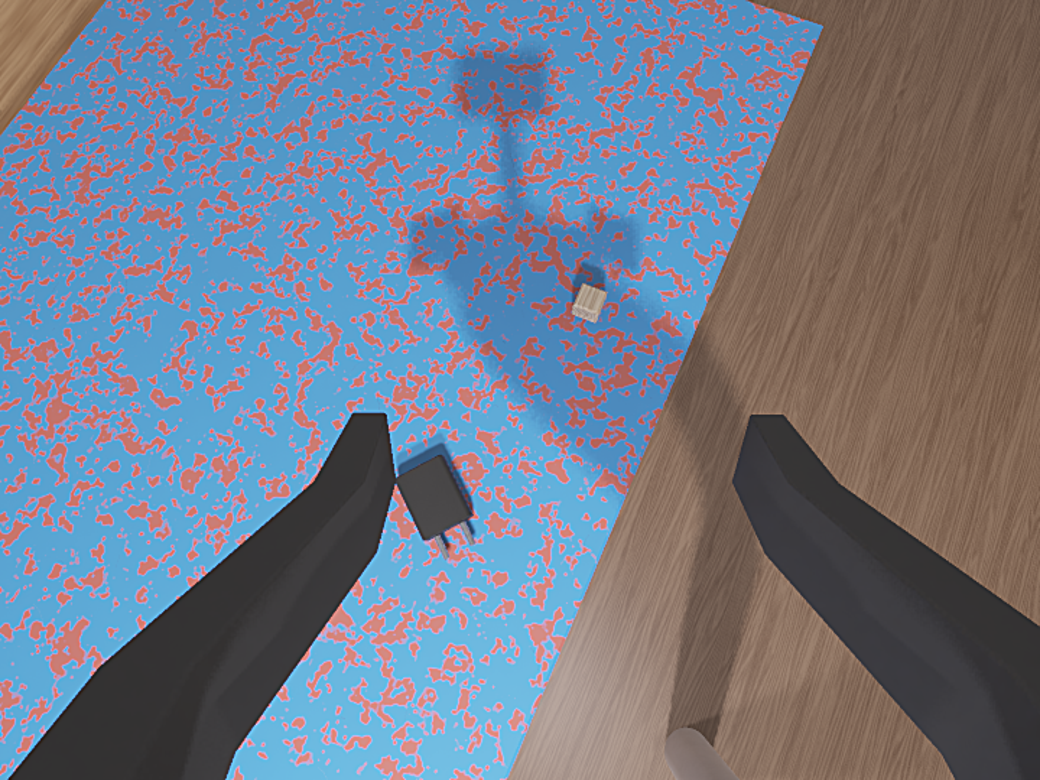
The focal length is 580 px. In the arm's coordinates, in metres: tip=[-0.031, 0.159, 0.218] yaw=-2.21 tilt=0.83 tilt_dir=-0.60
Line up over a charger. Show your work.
Charger: pixel (435, 500)
Where the gripper would land if lowered vertically: (548, 508)
Gap right in the image ~ -0.075 m
Gap up in the image ~ 0.004 m
Image right, in the arm's axes = (cos(yaw), sin(yaw)) = (cos(-2.21), sin(-2.21)) = (-0.597, -0.803)
Image up, in the arm's axes = (-sin(yaw), cos(yaw)) = (0.803, -0.597)
Move = gap right * image right + gap up * image up = -0.075 * (-0.597, -0.803) + 0.004 * (0.803, -0.597) = (0.048, 0.058) m
New position = tip + move = (-0.031, 0.159) + (0.048, 0.058) = (0.017, 0.217) m
Length of the move = sqrt(0.048**2 + 0.058**2) = 0.075 m
Already lined up (within 0.02 m)? 0.075 >= 0.02, so no
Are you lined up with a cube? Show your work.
Cube: pixel (588, 302)
Where the gripper would land if lowered vertically: (548, 508)
Gap right in the image ~ 0.029 m
Gap up in the image ~ 0.142 m
Image right, in the arm's axes = (cos(yaw), sin(yaw)) = (cos(-2.21), sin(-2.21)) = (-0.597, -0.803)
Image up, in the arm's axes = (-sin(yaw), cos(yaw)) = (0.803, -0.597)
Move = gap right * image right + gap up * image up = 0.029 * (-0.597, -0.803) + 0.142 * (0.803, -0.597) = (0.097, -0.108) m
New position = tip + move = (-0.031, 0.159) + (0.097, -0.108) = (0.066, 0.051) m
Length of the move = sqrt(0.097**2 + (-0.108)**2) = 0.145 m
Lined up (within 0.02 m)? 0.145 >= 0.02, so no
